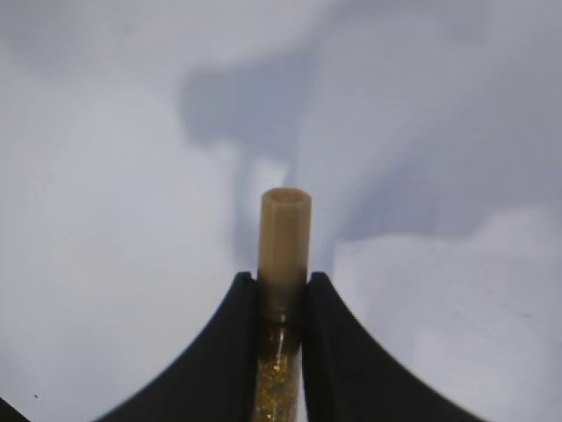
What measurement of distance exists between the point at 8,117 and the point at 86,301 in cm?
8.0

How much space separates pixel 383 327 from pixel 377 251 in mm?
31

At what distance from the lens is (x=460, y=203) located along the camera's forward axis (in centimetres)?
13.6

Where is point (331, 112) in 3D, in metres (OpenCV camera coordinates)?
(0.015, -0.025, 0.135)

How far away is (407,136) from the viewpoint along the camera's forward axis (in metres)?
0.132

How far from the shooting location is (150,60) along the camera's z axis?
141 mm

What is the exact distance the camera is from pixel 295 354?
0.362 feet

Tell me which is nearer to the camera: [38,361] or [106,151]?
[106,151]

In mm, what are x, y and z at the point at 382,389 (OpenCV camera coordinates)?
(15, 30, 67)

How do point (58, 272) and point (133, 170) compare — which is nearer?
point (133, 170)

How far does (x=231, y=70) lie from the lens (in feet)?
0.449

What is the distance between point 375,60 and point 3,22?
125 millimetres

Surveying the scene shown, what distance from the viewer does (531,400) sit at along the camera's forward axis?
15.4 cm

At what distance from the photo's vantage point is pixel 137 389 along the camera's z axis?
0.644 ft

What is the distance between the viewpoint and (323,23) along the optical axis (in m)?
0.126

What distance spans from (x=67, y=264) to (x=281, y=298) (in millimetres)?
116

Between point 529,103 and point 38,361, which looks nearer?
point 529,103
